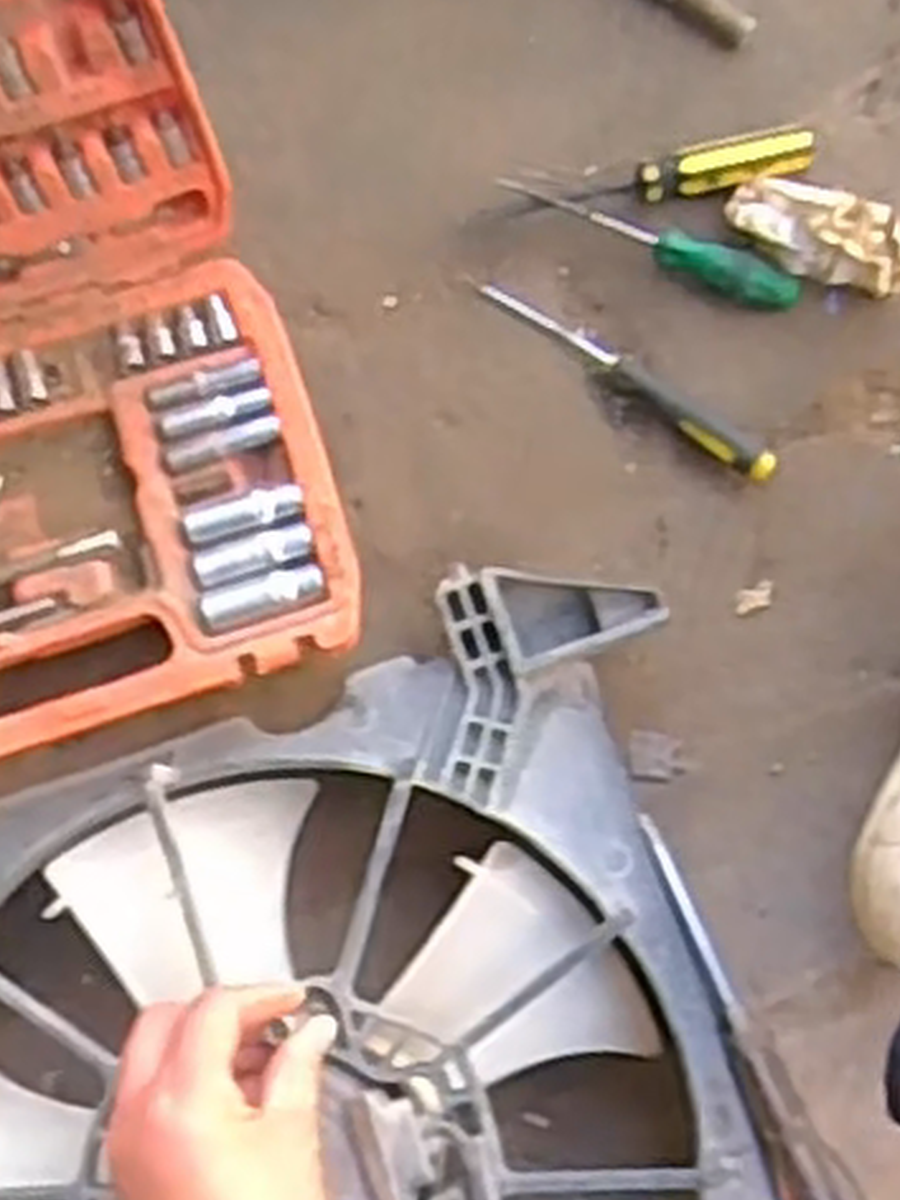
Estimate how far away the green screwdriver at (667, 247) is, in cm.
71.3
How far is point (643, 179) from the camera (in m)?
0.713
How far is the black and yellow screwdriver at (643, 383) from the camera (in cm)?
71.2
